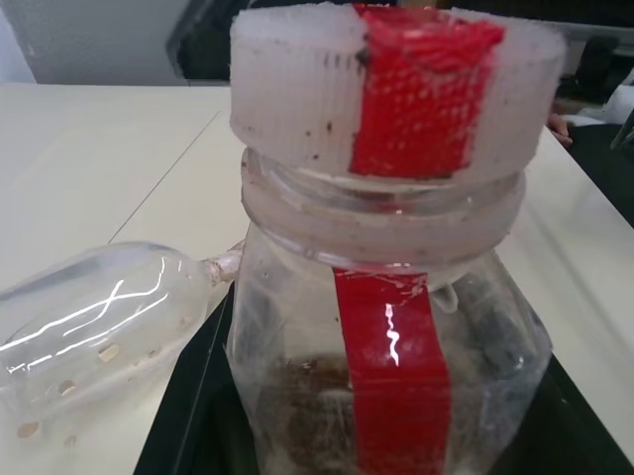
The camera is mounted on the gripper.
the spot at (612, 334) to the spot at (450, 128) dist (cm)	22.7
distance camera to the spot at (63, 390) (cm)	17.3
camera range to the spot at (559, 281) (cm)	25.3
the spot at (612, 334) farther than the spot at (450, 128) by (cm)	15.8
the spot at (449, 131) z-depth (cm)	6.3
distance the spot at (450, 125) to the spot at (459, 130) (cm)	0.2
